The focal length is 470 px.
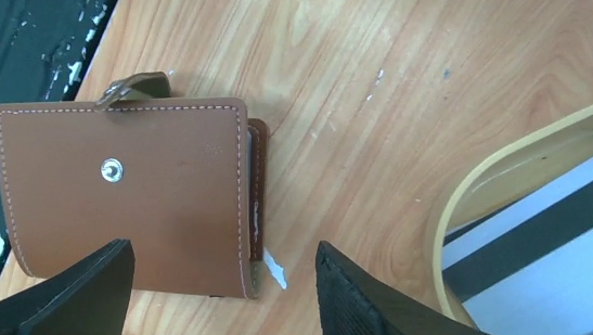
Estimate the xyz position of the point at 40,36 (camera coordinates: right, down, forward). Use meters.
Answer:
(-0.120, -0.062, 0.209)

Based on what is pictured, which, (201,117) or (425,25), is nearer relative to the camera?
(201,117)

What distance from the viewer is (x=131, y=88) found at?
16.2 cm

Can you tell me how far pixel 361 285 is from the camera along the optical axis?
0.104 m

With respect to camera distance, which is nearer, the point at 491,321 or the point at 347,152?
the point at 491,321

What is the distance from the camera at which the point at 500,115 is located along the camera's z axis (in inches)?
7.02

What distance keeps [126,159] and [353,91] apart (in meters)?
0.091

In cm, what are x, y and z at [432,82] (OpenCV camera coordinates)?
(4.9, -3.1, 18.2)

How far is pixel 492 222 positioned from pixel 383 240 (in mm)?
38

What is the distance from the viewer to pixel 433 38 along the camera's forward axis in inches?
7.19

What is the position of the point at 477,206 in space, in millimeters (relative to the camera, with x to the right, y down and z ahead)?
(65, 14, 178)

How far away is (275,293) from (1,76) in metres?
0.167

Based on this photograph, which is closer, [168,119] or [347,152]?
[168,119]

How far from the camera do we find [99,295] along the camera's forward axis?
10.7 cm

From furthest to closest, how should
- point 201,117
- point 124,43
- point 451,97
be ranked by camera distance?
point 124,43, point 451,97, point 201,117

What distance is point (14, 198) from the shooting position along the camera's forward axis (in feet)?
0.579

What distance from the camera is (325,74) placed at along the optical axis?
0.618 feet

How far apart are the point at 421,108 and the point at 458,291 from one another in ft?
0.220

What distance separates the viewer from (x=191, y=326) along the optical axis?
0.638 feet

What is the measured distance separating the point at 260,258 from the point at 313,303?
0.091ft

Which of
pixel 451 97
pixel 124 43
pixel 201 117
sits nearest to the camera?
pixel 201 117

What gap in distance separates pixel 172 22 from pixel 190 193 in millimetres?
81

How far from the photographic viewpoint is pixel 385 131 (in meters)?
0.184
